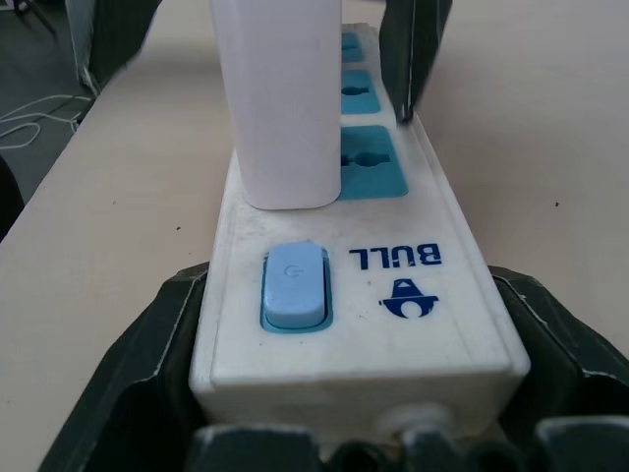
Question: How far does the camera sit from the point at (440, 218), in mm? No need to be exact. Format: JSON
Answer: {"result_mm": 85}

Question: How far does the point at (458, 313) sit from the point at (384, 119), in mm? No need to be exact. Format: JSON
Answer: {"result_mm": 67}

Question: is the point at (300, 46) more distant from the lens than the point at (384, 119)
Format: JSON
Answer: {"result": false}

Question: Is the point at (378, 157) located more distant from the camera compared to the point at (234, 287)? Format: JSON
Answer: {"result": true}

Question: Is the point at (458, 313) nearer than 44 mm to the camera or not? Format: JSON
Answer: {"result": false}

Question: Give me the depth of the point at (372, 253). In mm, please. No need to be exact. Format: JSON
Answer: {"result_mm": 78}

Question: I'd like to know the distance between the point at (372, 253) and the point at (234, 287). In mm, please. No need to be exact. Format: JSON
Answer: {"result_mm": 28}

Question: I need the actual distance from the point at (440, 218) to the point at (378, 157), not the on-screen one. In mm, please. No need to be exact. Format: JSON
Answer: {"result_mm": 27}

